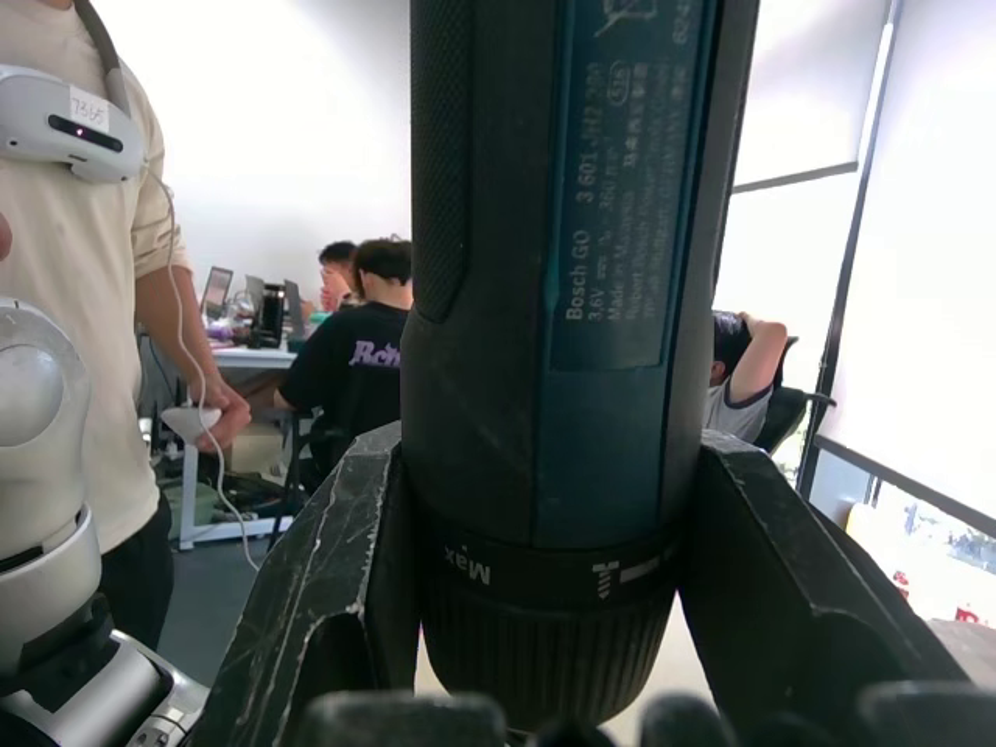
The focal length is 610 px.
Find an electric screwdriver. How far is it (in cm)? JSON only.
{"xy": [576, 123], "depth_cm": 5.7}
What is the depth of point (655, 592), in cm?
7.7
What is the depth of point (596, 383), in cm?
6.3
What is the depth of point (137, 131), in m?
0.674
